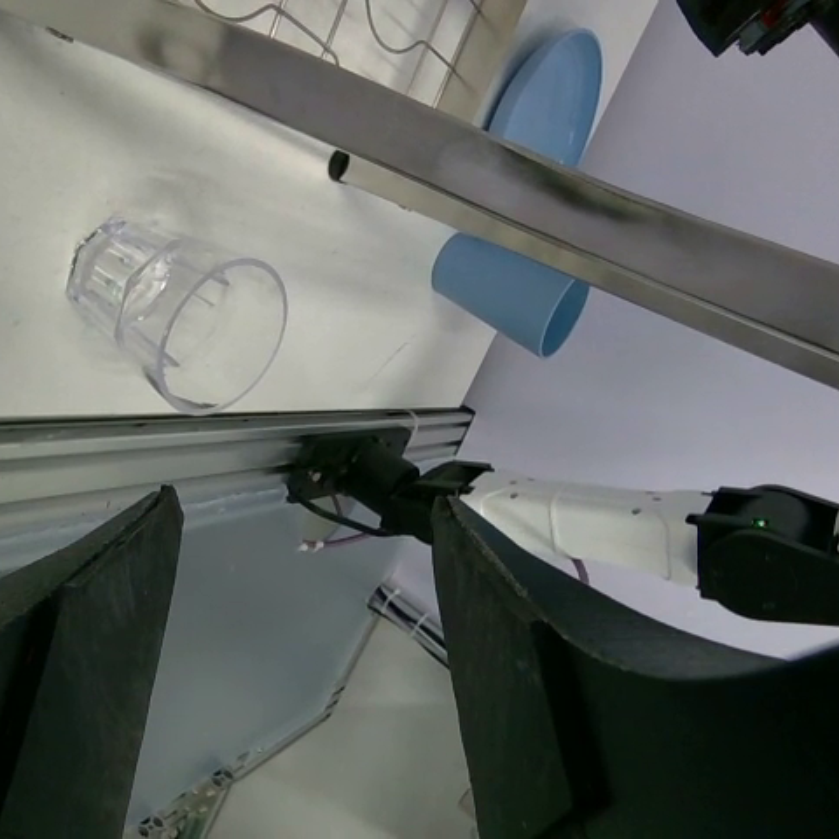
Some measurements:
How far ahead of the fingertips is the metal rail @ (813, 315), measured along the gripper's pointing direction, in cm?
4.6 centimeters.
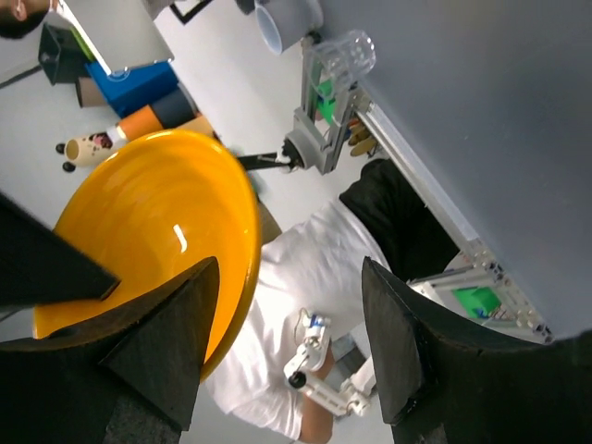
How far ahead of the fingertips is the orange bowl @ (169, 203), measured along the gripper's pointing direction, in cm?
5.6 centimeters.
